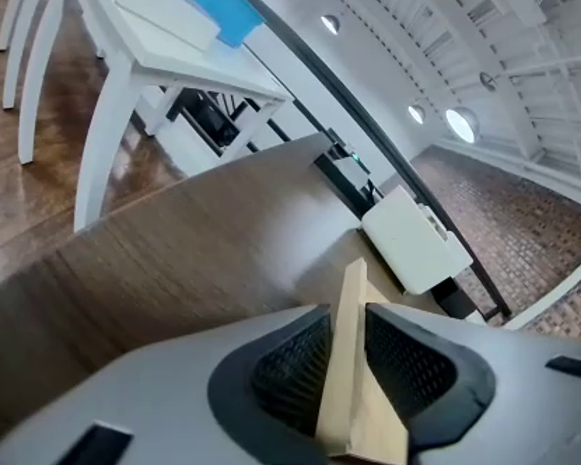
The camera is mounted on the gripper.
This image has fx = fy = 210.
<question>If you measured straight from pixel (263, 296) to pixel (405, 125) with a ruler, what would you get?</question>
<answer>Approx. 5.921 m</answer>
<question>Measure how much further back pixel (364, 87) is relative to pixel (170, 181).</question>
<answer>Approx. 3.098 m</answer>
<question>Tell me the distance between the camera and pixel (224, 255).</question>
<answer>Approx. 0.185 m</answer>
